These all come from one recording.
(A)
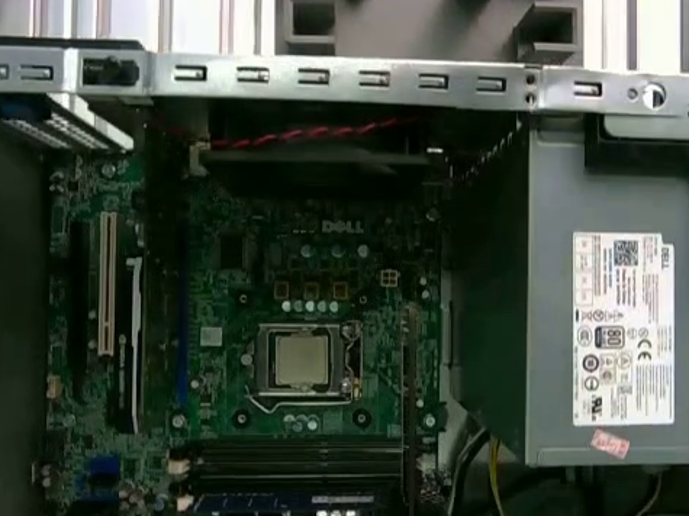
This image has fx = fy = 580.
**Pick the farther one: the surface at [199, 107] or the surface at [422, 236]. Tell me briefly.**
The surface at [422, 236] is further away.

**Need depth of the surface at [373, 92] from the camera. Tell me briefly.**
It's roughly 213 mm from the lens.

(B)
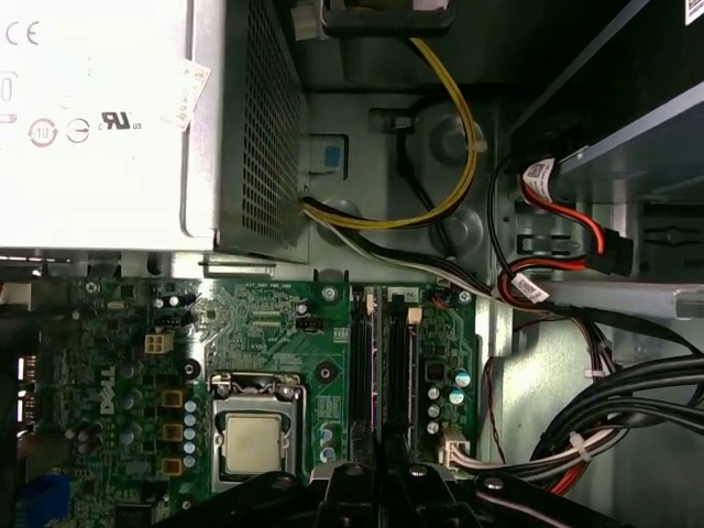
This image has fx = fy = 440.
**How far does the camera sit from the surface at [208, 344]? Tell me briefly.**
Maybe 239 mm.

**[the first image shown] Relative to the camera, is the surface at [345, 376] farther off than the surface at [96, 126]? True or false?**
True

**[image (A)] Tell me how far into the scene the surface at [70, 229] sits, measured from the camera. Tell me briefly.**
It's 357 mm away.

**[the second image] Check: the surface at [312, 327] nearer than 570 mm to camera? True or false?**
True

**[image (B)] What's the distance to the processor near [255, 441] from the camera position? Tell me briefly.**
231 mm.

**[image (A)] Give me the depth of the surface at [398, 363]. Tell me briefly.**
The surface at [398, 363] sits about 363 mm away.

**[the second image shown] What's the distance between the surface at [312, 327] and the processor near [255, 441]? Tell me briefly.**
Best guess: 68 mm.

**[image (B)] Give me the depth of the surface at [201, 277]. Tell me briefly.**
Estimated at 242 mm.

